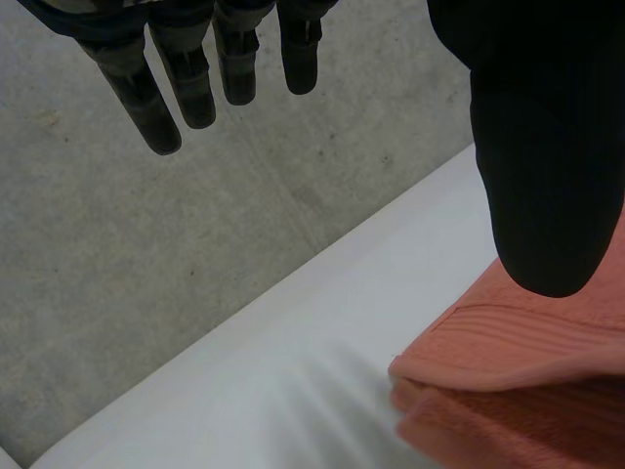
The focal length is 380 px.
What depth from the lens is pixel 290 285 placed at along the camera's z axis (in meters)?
0.630

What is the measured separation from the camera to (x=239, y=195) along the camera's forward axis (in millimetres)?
664

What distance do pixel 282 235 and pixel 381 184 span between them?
0.730 feet

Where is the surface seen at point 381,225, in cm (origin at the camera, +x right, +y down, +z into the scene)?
(11.4, -2.1, 64.6)

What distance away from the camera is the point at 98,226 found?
594 millimetres

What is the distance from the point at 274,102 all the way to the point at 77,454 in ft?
1.966

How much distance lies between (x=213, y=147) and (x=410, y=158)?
38.6 cm

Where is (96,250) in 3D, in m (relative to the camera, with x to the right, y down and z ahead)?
(-0.339, 0.020, 0.595)

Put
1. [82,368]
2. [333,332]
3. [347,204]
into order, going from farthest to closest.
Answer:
[347,204]
[82,368]
[333,332]

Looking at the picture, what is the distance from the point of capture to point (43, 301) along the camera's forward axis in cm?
57.5

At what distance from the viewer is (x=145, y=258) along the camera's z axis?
2.030 feet

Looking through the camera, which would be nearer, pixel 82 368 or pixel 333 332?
pixel 333 332

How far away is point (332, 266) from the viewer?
1.952 ft

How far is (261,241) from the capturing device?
67.9 cm

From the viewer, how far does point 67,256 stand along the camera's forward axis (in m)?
0.583

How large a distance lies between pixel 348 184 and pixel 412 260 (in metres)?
0.320

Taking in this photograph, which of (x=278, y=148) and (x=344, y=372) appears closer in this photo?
(x=344, y=372)

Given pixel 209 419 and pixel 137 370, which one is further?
pixel 137 370

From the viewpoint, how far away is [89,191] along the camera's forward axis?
1.929ft

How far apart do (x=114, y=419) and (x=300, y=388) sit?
1.133 ft

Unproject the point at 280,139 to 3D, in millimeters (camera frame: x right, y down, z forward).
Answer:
(-58, -176, 684)

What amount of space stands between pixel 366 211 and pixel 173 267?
36.6cm

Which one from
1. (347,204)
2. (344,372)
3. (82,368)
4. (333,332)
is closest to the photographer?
(344,372)
